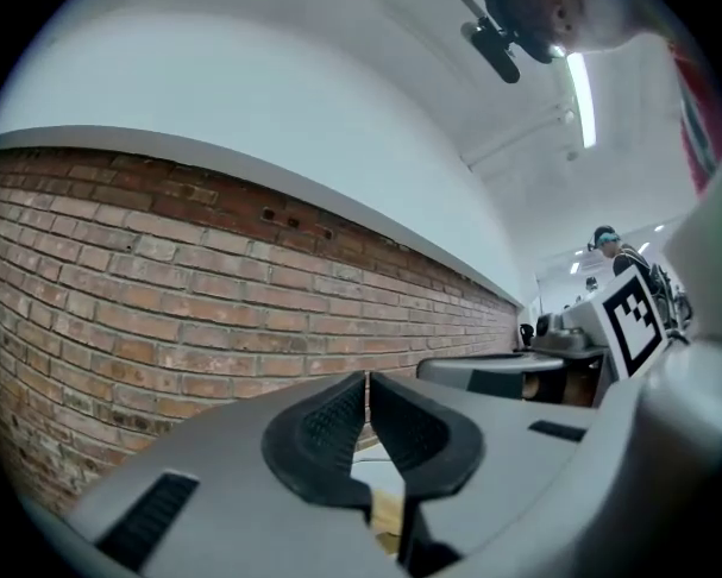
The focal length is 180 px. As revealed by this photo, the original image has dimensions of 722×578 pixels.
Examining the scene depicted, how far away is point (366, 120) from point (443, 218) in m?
0.596

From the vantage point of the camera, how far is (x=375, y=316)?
635 mm

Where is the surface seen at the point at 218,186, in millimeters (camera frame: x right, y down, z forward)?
(-412, -293, 395)

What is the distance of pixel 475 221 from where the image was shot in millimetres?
1186

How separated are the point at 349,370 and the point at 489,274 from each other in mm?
1209

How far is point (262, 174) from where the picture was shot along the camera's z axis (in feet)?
1.266

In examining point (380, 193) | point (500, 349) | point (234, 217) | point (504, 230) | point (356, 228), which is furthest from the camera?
point (504, 230)

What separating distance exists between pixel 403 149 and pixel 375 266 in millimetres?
657

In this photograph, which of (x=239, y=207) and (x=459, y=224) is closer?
(x=239, y=207)

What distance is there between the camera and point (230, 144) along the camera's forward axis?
29.6cm

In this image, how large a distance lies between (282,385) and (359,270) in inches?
17.04

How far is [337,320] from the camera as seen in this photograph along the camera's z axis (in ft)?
1.790

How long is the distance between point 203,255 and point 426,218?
0.791 meters

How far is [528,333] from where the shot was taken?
191.4 cm

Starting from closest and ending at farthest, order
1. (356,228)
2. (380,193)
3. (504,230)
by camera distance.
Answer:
(380,193) → (356,228) → (504,230)

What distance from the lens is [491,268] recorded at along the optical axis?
1225 millimetres

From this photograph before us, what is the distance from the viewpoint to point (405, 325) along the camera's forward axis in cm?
71.5

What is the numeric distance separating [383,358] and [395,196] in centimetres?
59.4

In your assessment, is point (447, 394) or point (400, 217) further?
point (400, 217)

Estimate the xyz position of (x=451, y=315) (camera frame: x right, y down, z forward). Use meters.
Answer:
(0.513, 0.155, 0.955)

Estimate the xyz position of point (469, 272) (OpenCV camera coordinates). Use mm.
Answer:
(675, -98, 1019)

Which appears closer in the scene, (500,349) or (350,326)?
(350,326)

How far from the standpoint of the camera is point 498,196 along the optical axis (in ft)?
7.617
